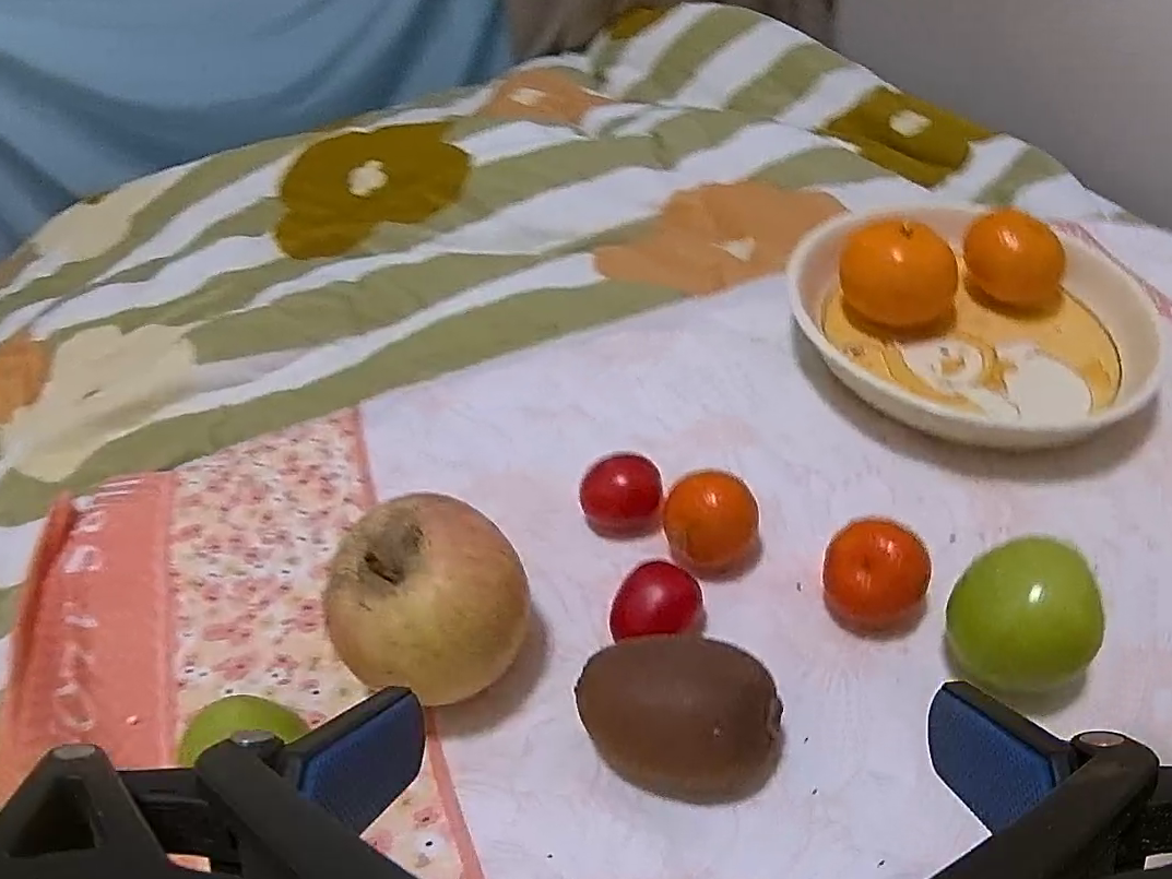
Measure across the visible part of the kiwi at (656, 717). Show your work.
True size: about 6.3 cm
Edge pixels: (579, 717), (780, 717)
Size in pixels = 780 - 579 = 201 px
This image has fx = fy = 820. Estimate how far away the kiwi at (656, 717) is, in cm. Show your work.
Distance = focal length * true size / size in pixels = 820 * 6.3 / 201 = 25.7 cm
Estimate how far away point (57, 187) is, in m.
1.081
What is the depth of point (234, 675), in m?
0.291
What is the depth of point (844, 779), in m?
0.256
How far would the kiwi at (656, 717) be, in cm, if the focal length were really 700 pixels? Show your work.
Distance = focal length * true size / size in pixels = 700 * 6.3 / 201 = 21.9 cm
